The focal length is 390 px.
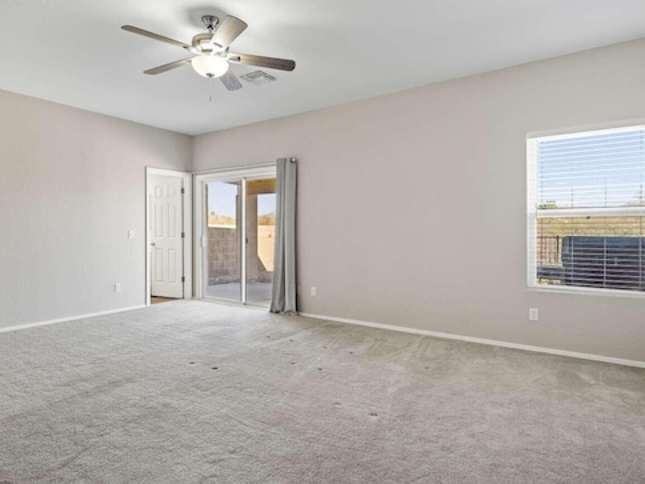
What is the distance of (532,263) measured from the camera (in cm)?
401

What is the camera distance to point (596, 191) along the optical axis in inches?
147

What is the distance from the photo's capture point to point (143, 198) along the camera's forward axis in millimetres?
6040

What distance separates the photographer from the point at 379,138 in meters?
4.89

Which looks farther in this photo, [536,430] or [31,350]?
[31,350]

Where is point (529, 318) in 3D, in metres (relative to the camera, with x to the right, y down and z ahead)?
(2.04, 0.75, 4.00)

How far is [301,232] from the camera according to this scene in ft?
18.3

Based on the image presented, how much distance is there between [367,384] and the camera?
3.08 metres

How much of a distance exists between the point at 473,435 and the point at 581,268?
234 centimetres

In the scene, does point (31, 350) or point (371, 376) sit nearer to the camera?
point (371, 376)

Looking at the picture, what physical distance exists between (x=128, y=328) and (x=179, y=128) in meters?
3.34

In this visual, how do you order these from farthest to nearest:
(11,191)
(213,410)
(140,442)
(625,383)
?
1. (11,191)
2. (625,383)
3. (213,410)
4. (140,442)

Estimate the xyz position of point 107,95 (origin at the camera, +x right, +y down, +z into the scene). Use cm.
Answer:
(-263, -179, 470)

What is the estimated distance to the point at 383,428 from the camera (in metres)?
2.39

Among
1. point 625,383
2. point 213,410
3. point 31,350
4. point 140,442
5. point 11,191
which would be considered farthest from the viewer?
point 11,191

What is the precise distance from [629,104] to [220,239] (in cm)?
568

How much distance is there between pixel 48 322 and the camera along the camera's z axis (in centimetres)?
490

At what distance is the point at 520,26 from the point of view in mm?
3253

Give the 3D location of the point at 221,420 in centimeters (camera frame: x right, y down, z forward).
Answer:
(-64, 112, 247)

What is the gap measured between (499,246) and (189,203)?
5006mm

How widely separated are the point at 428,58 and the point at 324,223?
2385mm

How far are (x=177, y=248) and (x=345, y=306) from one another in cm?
338

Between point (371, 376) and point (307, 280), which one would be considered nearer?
point (371, 376)
